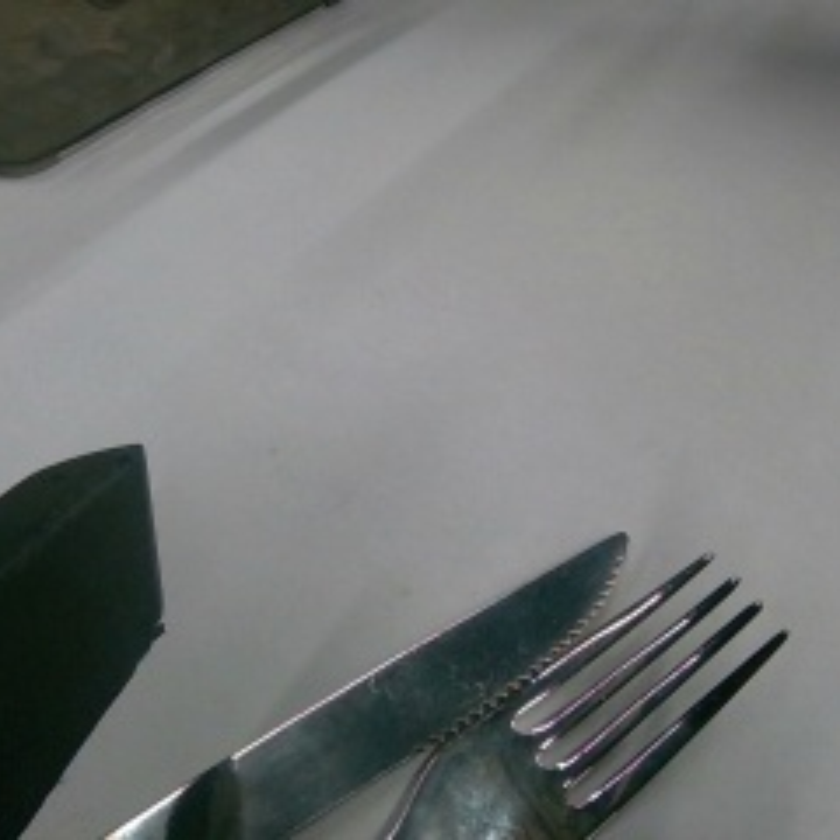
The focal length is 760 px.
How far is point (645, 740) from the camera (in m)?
0.125
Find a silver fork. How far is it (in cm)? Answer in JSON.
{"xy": [495, 792], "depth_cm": 11.7}
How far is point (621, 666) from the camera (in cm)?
13.3
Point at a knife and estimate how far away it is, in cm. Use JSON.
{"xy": [260, 796], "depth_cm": 11.0}
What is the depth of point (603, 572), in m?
0.142
